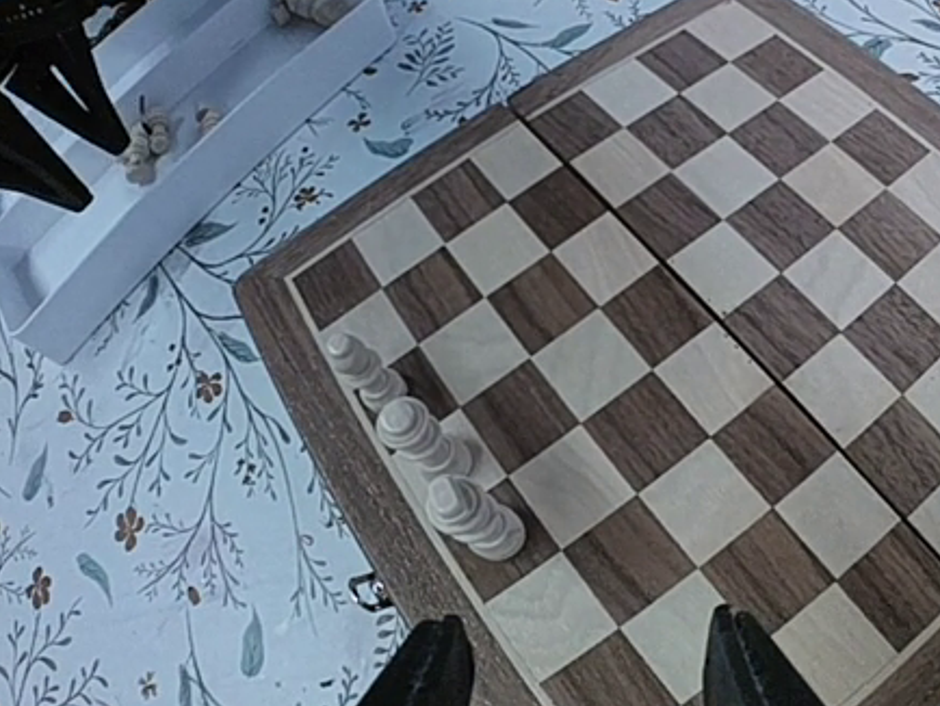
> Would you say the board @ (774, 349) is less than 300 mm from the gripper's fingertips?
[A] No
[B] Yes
B
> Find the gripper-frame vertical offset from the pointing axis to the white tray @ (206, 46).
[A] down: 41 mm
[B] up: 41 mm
B
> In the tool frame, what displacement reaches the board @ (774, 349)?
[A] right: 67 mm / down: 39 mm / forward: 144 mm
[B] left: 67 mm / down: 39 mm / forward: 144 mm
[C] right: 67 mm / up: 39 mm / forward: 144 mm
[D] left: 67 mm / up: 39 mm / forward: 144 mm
A
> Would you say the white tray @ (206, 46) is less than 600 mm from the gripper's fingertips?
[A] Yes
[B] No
A
